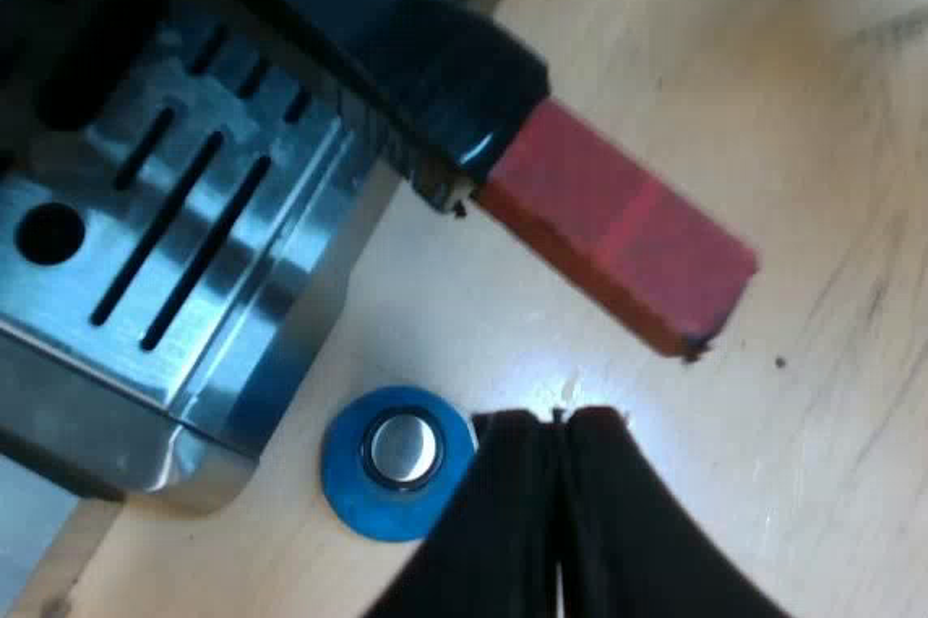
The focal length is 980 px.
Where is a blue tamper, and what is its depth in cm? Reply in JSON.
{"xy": [398, 459], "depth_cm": 26.9}
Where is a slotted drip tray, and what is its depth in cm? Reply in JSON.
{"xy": [179, 219], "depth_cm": 28.9}
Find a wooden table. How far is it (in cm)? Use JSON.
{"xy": [844, 90], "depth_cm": 39.6}
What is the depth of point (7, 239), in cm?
27.9
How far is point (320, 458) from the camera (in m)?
0.33
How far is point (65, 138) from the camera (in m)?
0.29
